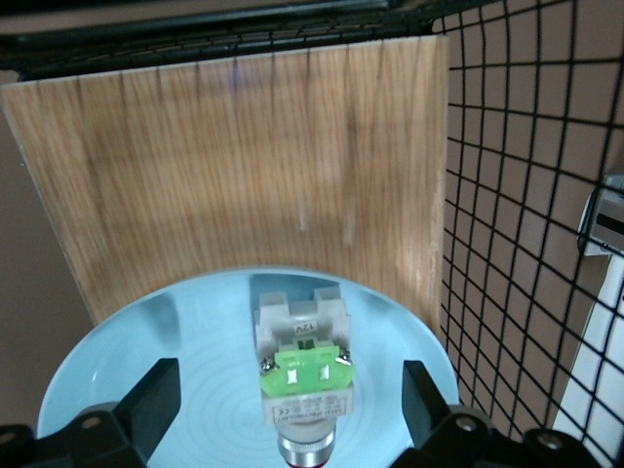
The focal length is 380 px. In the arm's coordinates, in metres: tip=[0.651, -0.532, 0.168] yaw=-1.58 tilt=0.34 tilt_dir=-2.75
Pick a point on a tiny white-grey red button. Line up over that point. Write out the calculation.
Tiny white-grey red button: pixel (301, 388)
Spot straight below the gripper: (291, 381)
Gap right in the image ≈ 0.003 m
Gap up in the image ≈ 0.010 m
Image right, in the arm's axes = (cos(yaw), sin(yaw)) = (cos(-1.58), sin(-1.58)) = (-0.009, -1.000)
Image up, in the arm's axes = (-sin(yaw), cos(yaw)) = (1.000, -0.009)
Move = gap right × image right + gap up × image up = 0.003 × (-0.009, -1.000) + 0.010 × (1.000, -0.009) = (0.010, -0.003) m
Target = tip + move = (0.651, -0.532) + (0.010, -0.003) = (0.661, -0.535) m
Distance to move = √(0.010² + (-0.003)²) = 0.010 m
Already lined up (within 0.02 m)? 0.010 < 0.02, so yes
